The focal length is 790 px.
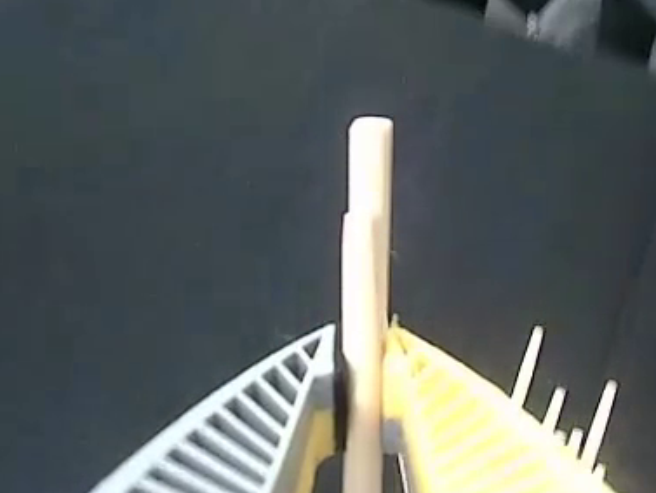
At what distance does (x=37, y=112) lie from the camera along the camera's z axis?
1.409 feet

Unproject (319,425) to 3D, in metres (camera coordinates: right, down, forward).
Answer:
(-0.001, 0.027, 0.119)

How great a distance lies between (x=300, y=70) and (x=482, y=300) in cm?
16.0

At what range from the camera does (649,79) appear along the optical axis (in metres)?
0.398

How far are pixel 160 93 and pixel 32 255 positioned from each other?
106 mm

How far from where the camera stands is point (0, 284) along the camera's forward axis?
0.389m

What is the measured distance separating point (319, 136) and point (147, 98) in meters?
0.096

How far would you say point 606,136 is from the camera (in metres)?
0.387

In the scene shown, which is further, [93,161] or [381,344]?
[93,161]

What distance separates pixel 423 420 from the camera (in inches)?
4.33

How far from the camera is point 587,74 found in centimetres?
40.3

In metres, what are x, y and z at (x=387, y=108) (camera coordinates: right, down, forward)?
(0.031, -0.072, 0.407)

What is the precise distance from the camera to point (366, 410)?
0.131m

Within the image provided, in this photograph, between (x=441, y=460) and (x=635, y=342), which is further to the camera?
(x=635, y=342)

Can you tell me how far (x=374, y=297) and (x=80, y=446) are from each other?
0.853 ft

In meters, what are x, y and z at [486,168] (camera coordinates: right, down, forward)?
(0.079, -0.039, 0.387)

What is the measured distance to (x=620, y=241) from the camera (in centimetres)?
36.4

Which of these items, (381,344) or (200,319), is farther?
(200,319)

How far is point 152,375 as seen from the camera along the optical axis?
1.190 feet

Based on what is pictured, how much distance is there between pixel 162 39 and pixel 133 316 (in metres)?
0.160

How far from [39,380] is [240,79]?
0.179m
